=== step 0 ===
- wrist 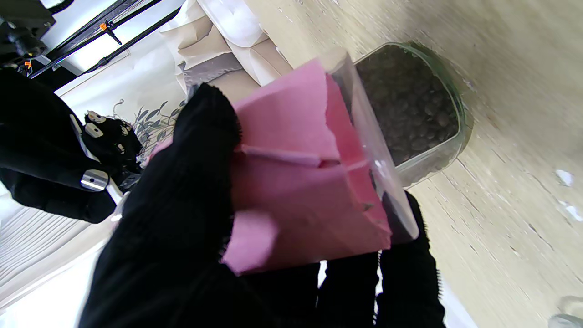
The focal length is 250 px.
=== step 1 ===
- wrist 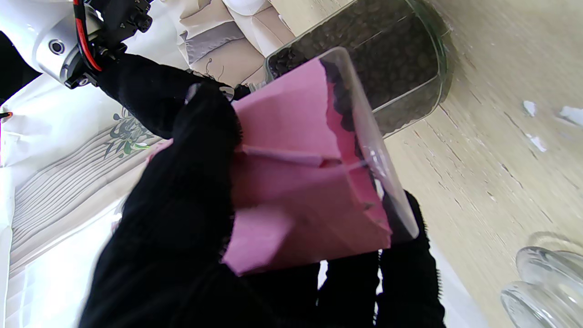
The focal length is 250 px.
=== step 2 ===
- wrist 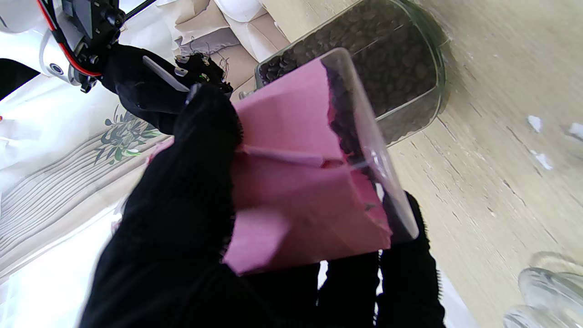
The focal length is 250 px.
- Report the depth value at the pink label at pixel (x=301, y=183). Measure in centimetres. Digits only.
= 8.3
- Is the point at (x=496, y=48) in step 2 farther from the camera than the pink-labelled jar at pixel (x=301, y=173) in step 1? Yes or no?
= Yes.
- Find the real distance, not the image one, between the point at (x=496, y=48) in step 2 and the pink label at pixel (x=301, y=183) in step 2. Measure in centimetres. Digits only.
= 13.7
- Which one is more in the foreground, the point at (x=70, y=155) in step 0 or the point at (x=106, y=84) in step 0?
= point at (x=70, y=155) in step 0
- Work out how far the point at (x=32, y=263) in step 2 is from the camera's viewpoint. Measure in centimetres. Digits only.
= 65.2
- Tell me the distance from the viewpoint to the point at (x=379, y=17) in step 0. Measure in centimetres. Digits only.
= 21.0
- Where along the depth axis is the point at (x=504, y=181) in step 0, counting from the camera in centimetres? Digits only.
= 17.9
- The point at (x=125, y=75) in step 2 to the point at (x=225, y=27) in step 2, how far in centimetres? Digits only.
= 72.0
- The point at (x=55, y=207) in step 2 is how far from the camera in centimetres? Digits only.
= 69.0
